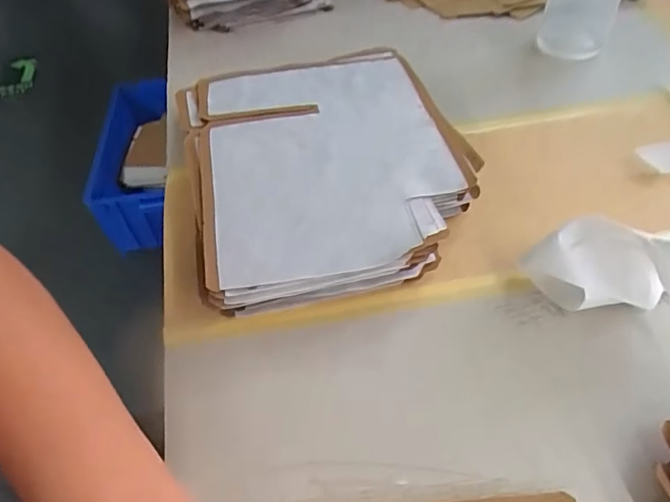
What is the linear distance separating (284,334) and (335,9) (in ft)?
1.469

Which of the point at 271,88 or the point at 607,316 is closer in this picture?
the point at 607,316

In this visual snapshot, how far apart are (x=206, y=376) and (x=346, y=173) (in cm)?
18.0

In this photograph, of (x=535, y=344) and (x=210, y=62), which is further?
(x=210, y=62)

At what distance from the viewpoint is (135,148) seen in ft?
4.563

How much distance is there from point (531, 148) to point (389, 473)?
0.305 meters

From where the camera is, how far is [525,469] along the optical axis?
28.7cm

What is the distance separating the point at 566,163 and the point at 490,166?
6.4 cm

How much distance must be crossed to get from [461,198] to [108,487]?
0.949ft

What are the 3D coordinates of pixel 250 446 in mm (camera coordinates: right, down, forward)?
(-48, 111, 291)

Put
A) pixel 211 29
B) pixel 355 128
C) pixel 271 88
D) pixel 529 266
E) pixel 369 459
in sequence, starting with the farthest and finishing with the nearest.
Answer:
pixel 211 29 > pixel 271 88 > pixel 355 128 > pixel 529 266 > pixel 369 459

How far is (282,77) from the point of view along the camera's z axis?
0.472 metres

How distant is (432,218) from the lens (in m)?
0.357

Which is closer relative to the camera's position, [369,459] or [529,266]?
[369,459]

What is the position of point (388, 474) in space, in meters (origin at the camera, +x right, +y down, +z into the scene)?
(0.029, 0.122, 0.285)

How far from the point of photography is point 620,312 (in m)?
0.343

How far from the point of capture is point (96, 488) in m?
0.211

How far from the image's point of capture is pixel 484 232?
40.3cm

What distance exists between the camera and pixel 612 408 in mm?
308

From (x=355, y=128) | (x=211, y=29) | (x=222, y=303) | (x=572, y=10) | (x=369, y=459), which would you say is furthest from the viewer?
(x=211, y=29)

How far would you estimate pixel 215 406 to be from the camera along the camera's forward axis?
305 mm

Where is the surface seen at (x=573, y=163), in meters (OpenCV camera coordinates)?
(0.198, -0.073, 0.444)

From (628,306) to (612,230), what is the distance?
53 millimetres
